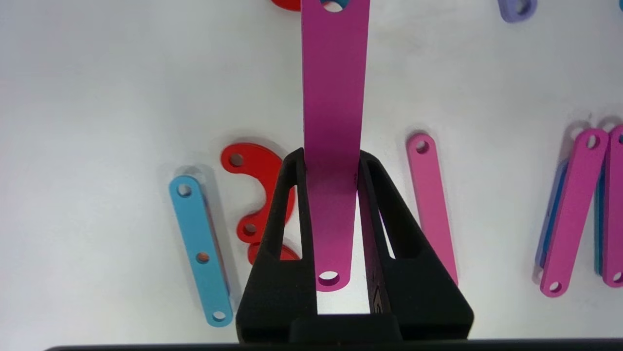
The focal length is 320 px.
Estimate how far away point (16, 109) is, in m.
0.200
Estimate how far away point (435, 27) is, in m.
0.194
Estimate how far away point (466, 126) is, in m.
0.211
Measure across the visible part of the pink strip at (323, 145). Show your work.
Actual size ≈ 2.1 cm
Opposite edges: (304, 145), (359, 145)
Size in pixels = 359 - 304 = 55 px
